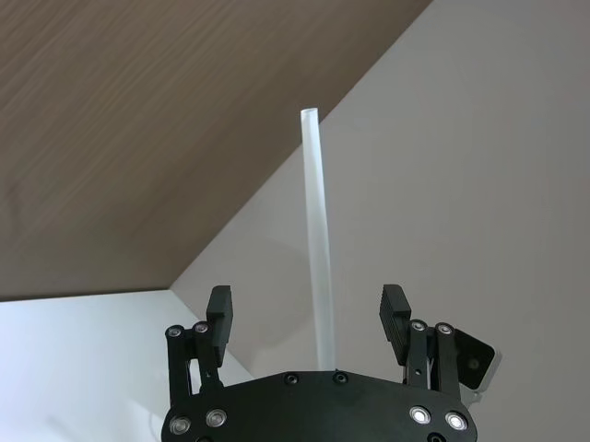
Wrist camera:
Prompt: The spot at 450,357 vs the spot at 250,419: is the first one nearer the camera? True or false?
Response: false

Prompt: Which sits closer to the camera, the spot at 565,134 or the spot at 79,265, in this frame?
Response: the spot at 79,265

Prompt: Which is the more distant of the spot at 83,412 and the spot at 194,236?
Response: the spot at 194,236

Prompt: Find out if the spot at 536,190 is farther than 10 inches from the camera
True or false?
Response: true

